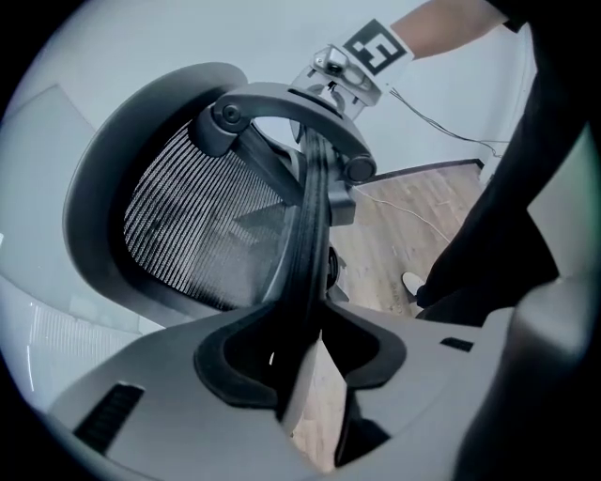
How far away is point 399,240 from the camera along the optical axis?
1.001 m

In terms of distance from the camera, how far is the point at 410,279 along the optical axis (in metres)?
0.847

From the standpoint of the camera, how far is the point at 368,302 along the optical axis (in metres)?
0.896

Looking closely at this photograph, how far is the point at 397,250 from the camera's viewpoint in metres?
0.976

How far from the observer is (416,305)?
0.761 metres

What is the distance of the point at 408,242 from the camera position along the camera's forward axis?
0.968 meters

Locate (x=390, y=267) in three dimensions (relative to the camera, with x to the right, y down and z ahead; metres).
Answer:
(0.682, 0.217, 0.947)

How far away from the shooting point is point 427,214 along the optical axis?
0.989 metres

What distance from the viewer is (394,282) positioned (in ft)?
2.914

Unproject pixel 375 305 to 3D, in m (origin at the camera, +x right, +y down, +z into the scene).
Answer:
(0.533, 0.475, 0.872)

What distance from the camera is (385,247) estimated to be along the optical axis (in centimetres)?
102.3

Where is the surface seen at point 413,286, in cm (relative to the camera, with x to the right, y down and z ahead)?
(81.3, 34.0, 81.9)
